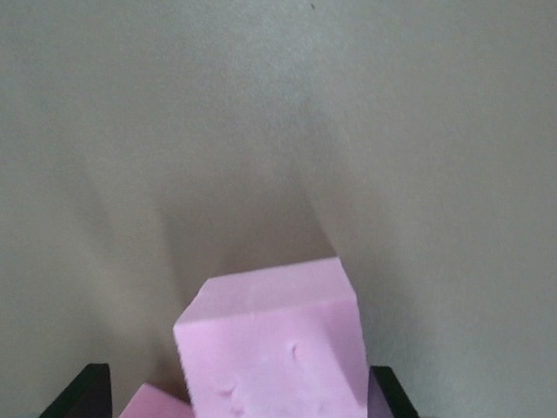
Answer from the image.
[INFO] point-to-point distance the surface at (160, 164)–the pink block @ (275, 366) (inches): 4
[INFO] additional distance the surface at (486, 304) beyond the pink block @ (275, 366) (inches): 2
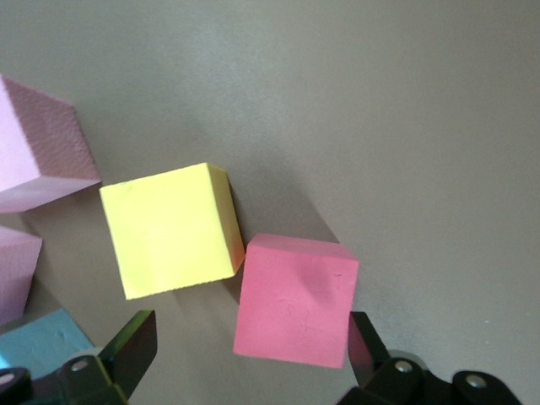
[INFO] point-to-point distance the surface at (66, 81)–the red block @ (295, 299) (inches): 9
[INFO] additional distance the surface at (370, 29) beyond the red block @ (295, 299) (inches): 2
